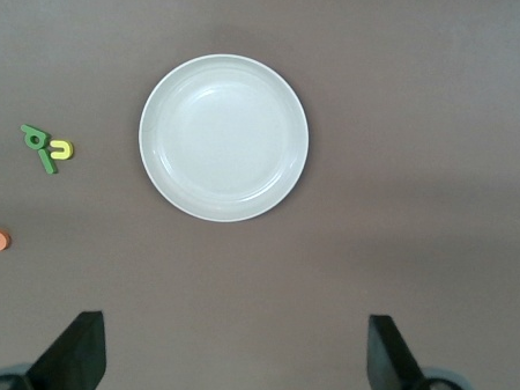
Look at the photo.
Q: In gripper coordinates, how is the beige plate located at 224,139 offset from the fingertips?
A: 40 millimeters left / 42 millimeters up / 390 millimeters forward
